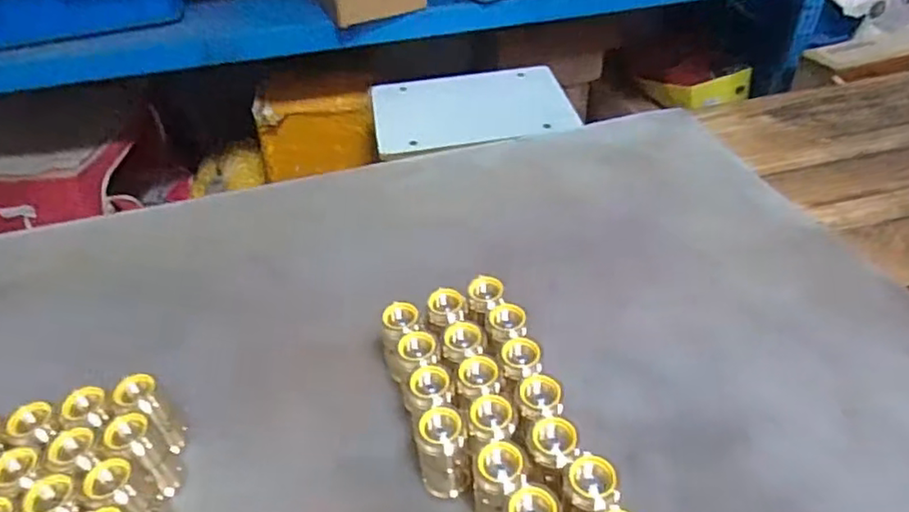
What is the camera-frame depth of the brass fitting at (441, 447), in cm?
39.8
